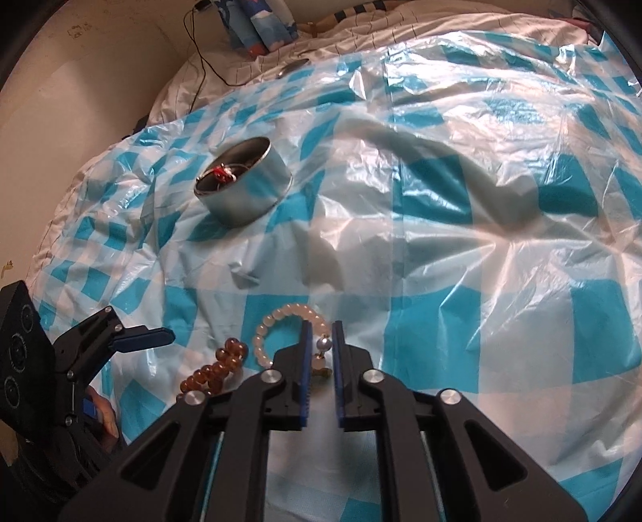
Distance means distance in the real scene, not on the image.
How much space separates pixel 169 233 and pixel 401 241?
0.989 feet

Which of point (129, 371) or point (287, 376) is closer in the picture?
point (287, 376)

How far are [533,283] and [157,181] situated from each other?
1.594 feet

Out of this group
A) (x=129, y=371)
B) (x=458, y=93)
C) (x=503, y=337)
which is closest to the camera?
(x=503, y=337)

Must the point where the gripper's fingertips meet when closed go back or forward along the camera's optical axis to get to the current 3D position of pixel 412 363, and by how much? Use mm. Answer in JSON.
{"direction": "back", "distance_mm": 20}

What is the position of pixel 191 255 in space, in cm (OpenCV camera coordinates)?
(-13.5, -1.4, 22.9)

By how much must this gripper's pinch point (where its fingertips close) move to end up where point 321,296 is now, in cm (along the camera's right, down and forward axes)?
(-0.2, -2.0, 2.5)

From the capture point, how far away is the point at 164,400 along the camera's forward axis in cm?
16.0

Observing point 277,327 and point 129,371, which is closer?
point 277,327

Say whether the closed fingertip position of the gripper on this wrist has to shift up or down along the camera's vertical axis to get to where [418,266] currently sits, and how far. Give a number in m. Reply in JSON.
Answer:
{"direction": "up", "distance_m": 0.039}

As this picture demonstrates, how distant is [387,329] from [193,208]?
0.275 m

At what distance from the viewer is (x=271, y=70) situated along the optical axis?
21.37 inches

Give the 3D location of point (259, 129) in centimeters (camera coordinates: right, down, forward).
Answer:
(-9.5, -21.0, 31.8)

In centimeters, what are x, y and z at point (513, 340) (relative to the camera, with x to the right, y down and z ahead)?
(9.5, 3.5, 9.2)

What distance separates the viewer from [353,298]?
0.474ft

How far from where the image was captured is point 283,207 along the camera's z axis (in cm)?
21.3

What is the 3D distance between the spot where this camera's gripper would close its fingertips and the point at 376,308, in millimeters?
34

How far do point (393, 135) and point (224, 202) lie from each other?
0.541 ft

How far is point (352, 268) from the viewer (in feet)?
0.490

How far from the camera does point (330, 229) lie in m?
0.164

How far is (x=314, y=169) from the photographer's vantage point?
0.704 feet

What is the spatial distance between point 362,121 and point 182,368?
0.282 meters

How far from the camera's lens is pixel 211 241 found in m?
0.234

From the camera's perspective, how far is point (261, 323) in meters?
0.163

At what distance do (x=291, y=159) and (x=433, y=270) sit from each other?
0.208 metres

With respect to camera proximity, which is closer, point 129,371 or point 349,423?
point 349,423

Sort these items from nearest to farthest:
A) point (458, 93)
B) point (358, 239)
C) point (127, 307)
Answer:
1. point (358, 239)
2. point (458, 93)
3. point (127, 307)
